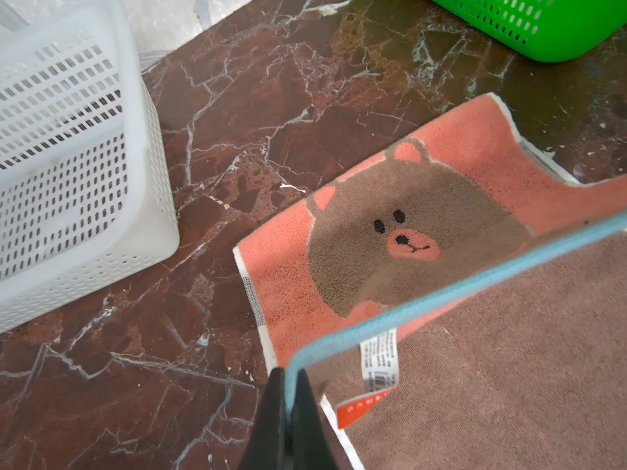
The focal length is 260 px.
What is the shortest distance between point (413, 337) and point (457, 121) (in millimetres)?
183

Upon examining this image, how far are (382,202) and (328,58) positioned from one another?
190 millimetres

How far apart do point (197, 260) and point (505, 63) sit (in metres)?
0.36

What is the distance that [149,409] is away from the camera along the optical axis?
210 millimetres

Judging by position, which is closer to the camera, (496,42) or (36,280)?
(36,280)

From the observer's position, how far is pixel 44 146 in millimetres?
299

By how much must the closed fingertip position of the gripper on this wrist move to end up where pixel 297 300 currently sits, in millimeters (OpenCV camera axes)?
(-5, 1, 128)

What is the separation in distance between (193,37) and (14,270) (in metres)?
0.38

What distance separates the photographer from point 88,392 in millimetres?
220

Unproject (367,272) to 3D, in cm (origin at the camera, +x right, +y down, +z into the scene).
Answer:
(4.3, 2.9, 21.9)

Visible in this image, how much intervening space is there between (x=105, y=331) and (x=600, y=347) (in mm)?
391

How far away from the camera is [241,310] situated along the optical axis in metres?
0.23

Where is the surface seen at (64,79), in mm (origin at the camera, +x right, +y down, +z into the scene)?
(-272, -159, 265)

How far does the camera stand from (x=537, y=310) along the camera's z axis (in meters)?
0.20

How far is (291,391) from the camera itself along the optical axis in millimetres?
80

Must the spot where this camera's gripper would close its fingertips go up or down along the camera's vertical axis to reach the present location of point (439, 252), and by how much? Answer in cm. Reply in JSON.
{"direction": "up", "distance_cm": 3.7}

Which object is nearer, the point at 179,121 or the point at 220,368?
the point at 220,368

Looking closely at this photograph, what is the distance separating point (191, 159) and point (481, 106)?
11.58 inches

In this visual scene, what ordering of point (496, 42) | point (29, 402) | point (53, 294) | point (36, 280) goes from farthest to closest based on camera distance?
1. point (496, 42)
2. point (29, 402)
3. point (53, 294)
4. point (36, 280)

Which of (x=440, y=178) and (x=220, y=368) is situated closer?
(x=220, y=368)

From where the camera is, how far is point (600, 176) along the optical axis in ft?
0.76

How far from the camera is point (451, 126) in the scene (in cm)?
25.1

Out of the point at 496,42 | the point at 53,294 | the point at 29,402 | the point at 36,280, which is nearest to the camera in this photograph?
the point at 36,280

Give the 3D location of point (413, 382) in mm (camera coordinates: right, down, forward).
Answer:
(71, 99, 197)

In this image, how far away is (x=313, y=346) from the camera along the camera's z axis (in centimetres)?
9.1

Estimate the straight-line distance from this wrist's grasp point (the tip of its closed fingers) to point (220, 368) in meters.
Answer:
0.15

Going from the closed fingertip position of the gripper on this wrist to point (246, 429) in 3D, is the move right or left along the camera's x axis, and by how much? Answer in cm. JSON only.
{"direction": "left", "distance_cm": 4.3}
